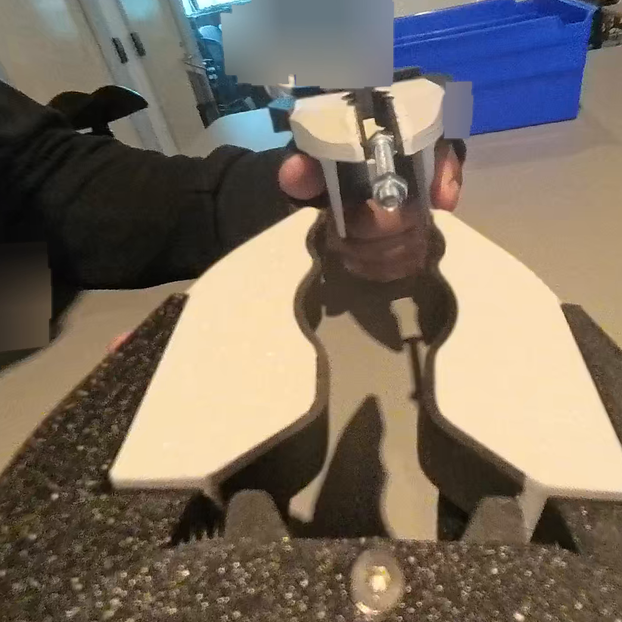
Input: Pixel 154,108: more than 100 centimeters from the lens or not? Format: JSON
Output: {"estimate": true}
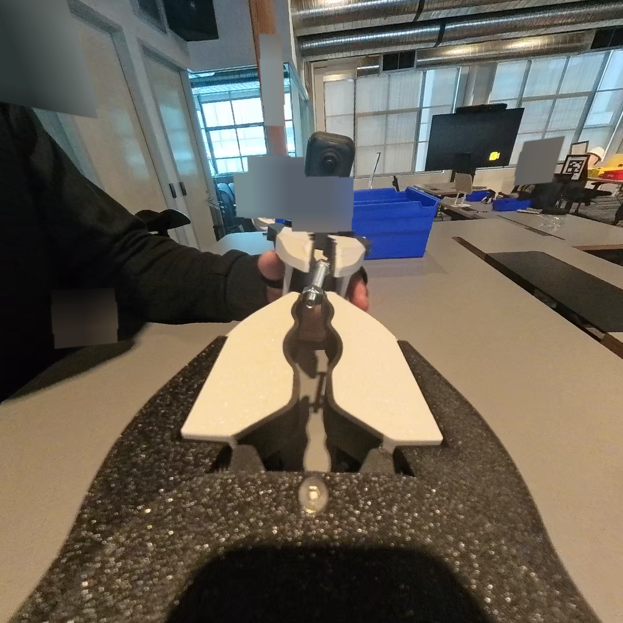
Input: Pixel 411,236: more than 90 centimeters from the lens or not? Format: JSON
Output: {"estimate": false}
